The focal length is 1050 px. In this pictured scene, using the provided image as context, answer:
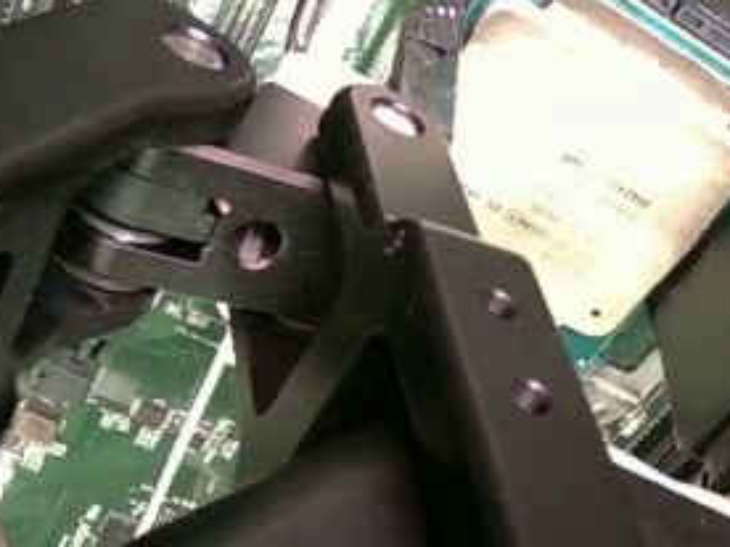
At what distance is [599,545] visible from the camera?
0.234ft

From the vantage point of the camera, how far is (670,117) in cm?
13.7

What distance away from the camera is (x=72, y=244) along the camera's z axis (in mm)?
109

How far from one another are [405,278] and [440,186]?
0.02m

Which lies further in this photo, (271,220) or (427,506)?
(271,220)

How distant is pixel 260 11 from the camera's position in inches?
5.73

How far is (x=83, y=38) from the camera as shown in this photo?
4.09 inches

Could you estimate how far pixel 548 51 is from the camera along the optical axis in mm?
136

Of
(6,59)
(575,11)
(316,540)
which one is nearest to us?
(316,540)

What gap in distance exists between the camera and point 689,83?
0.447ft

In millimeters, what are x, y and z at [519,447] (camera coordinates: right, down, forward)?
(11, 13, 76)

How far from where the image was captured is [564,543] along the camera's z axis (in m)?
0.07

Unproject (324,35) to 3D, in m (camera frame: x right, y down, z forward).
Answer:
(-0.005, -0.032, 0.146)

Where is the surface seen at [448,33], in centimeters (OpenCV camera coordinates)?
(1.1, -3.0, 13.4)

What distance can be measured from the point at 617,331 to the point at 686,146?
0.04m

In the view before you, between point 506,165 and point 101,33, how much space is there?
0.06 metres

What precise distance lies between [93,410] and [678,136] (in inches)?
4.41

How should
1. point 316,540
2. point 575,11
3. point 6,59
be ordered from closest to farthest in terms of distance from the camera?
point 316,540 < point 6,59 < point 575,11

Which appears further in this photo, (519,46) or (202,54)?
(519,46)

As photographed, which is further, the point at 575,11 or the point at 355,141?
the point at 575,11

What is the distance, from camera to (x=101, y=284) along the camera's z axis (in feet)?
0.37

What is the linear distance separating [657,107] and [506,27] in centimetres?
2.2
